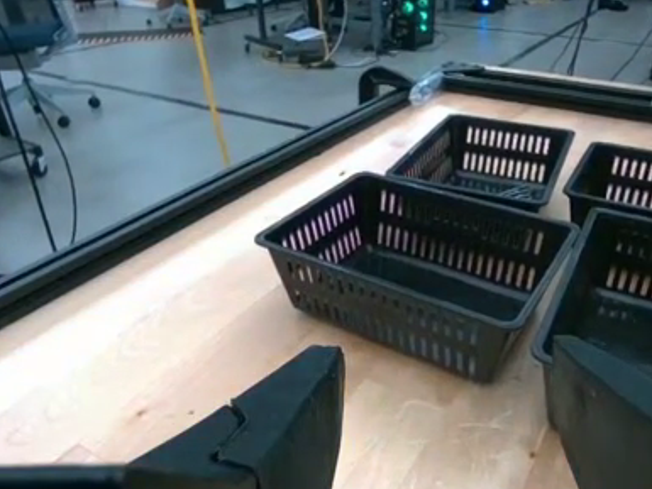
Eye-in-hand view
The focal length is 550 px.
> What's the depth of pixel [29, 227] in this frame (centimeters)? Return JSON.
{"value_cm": 230.9}
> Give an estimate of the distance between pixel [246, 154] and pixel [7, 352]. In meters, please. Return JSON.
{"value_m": 2.584}
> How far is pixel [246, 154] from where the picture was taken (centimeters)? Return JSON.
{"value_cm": 285.4}
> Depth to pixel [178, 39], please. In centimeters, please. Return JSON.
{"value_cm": 522.6}
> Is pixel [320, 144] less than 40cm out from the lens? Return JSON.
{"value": false}
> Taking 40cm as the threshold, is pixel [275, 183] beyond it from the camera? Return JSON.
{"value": true}
